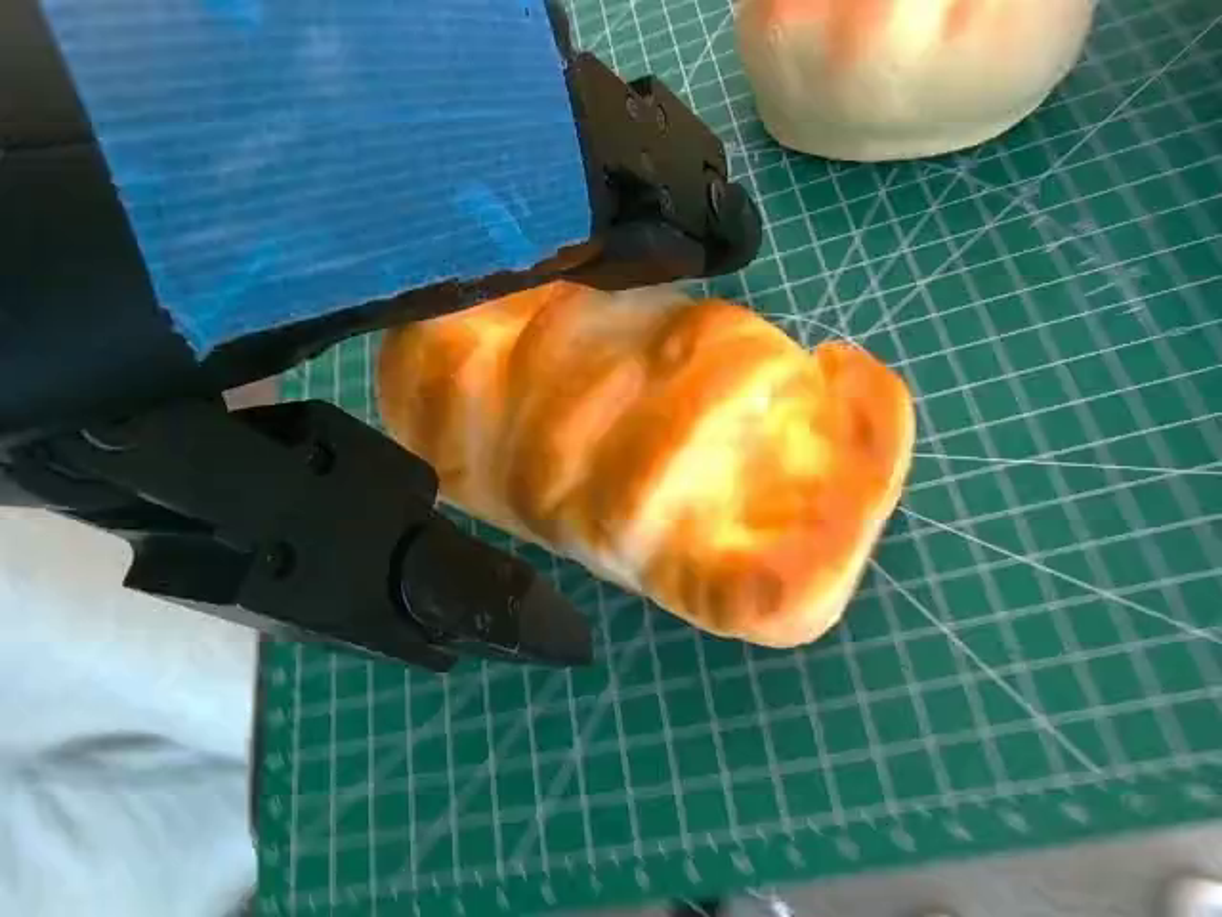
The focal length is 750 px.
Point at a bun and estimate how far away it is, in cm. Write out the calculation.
Location: (898, 65)
Edges: (747, 81), (1060, 81)
Span in the image = 1060 - 747 = 313 px
Actual span: about 6.8 cm
Distance = focal length * actual span / span in the image = 750 * 6.8 / 313 = 16.3 cm
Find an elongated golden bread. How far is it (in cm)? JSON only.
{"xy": [650, 461], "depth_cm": 11.6}
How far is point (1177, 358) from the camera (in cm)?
14.7
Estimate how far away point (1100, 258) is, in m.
0.16
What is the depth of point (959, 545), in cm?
14.5
